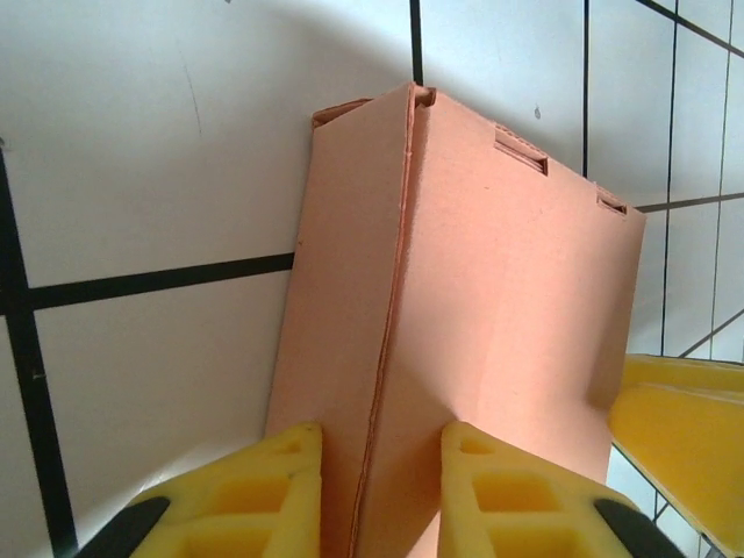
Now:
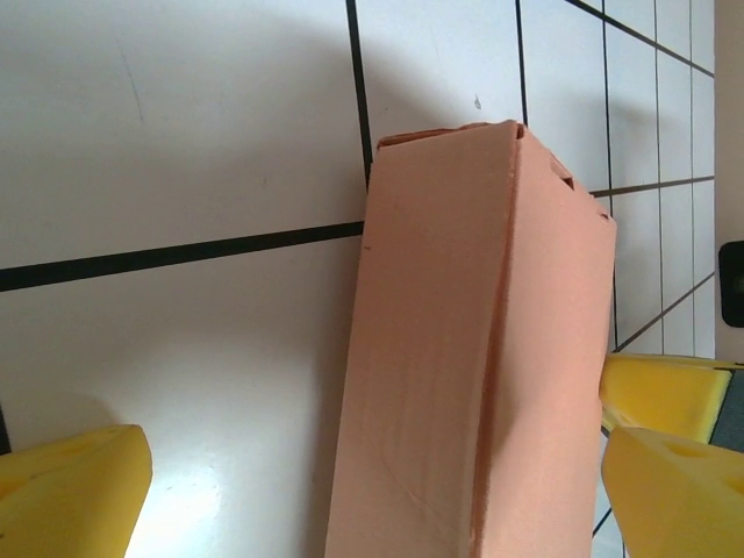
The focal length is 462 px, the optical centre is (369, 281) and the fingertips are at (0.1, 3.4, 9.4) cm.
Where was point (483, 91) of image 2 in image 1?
[544, 100]
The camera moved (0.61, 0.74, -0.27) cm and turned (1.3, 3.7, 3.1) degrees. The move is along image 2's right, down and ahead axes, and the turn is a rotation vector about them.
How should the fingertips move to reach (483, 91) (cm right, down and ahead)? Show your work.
In image 1: (544, 100)
Lens distortion: small
Corrected for the turn = (544, 100) rotated by (-1.3, -3.7, -3.1) degrees = (500, 108)
Disparity in x = 500 − 483 = 17 px
Pixels from centre = 500 − 369 = 131 px
Depth = (focal length × move right − pixels from centre × move ahead) / disparity = (462 × 0.61 − 131 × (-0.27)) / 17 = (281.82 − (-35.37)) / 17 = 317.19 / 17 = 18.7 cm
Right of the camera = (x − centre x) × depth / focal length = (483 − 369) × 18.7 / 462 = 4.6 cm
Down from the camera = (y − centre y) × depth / focal length = (91 − 281) × 18.7 / 462 = -7.7 cm
From the fingertips = (right, down, depth) − fingertips = (4.6, -7.7, 18.7) − (0.1, 3.4, 9.4) = (4.5, -11.1, 9.3) cm
Between the fingers? no
